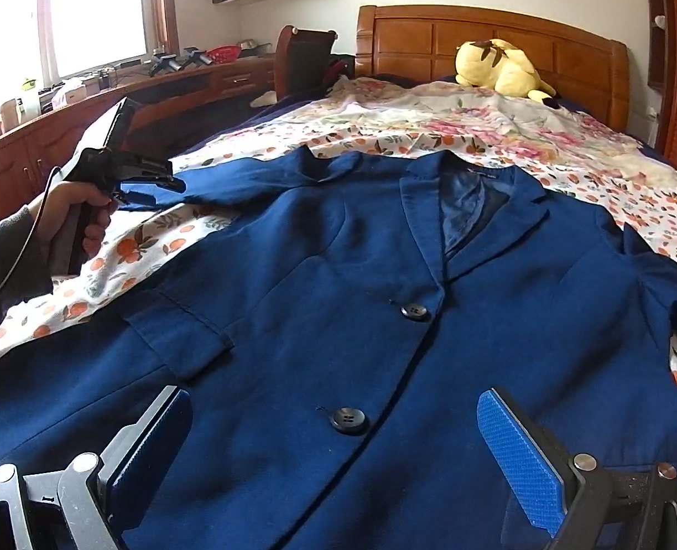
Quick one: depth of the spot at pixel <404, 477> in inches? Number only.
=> 5.4
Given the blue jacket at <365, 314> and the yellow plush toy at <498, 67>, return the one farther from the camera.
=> yellow plush toy
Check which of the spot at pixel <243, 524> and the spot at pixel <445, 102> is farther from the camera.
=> spot at pixel <445, 102>
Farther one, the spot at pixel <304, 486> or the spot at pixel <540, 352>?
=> spot at pixel <540, 352>
